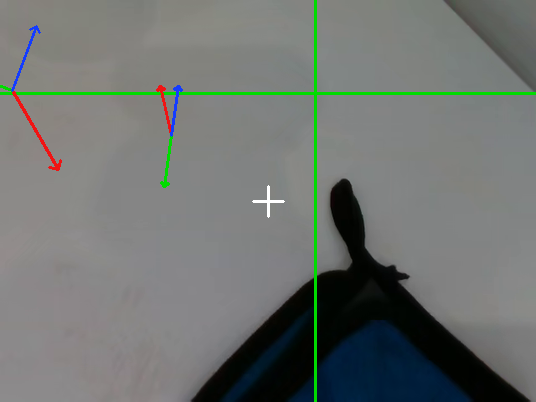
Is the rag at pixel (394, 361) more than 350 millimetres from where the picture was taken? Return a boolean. False
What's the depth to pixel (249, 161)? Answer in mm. I'd estimate 258 millimetres.
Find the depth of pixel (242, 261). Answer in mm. Somewhere near 235 millimetres.
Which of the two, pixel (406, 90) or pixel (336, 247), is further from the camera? Looks like pixel (406, 90).
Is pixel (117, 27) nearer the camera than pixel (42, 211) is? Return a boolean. False
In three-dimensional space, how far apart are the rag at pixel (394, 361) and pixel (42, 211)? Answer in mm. Roughly 167 millimetres.
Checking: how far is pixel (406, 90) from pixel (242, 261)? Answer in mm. Around 145 millimetres, point to point.
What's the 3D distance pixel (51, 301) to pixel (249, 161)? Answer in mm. 111 millimetres
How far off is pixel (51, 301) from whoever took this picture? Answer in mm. Its depth is about 213 millimetres.
